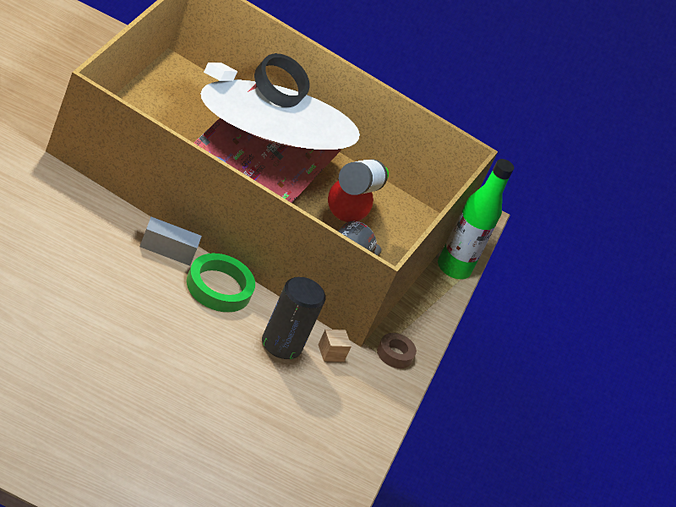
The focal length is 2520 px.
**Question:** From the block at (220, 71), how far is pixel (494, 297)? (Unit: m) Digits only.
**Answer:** 1.63

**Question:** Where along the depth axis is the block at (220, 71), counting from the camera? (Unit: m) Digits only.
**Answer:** 4.09

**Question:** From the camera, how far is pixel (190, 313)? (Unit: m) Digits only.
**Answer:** 3.89

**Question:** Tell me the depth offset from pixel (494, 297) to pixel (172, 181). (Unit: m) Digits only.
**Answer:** -1.62

